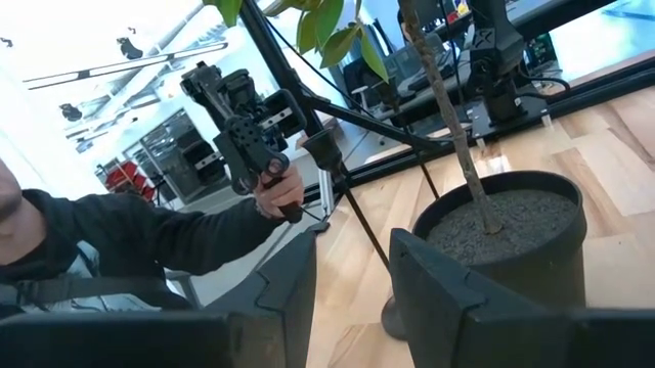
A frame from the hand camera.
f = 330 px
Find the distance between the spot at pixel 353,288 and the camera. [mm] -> Roughly 430 millimeters.
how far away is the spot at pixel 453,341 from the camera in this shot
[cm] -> The spot at pixel 453,341 sits about 6.6 centimeters away.
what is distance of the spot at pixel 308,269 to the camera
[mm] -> Depth: 77 millimeters.
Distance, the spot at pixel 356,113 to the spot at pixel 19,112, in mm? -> About 2809 millimeters, straight-line.
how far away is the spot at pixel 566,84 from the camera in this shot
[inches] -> That's 24.4 inches.
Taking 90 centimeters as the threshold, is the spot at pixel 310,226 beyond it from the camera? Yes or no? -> no
